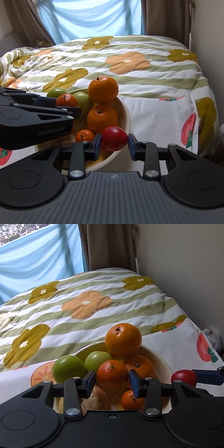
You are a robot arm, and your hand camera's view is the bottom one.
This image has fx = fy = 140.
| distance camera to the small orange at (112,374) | 132 millimetres |
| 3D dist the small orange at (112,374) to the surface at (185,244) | 859 millimetres |
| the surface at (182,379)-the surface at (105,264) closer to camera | the surface at (182,379) |
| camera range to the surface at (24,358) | 490 millimetres |
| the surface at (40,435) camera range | 38 millimetres |
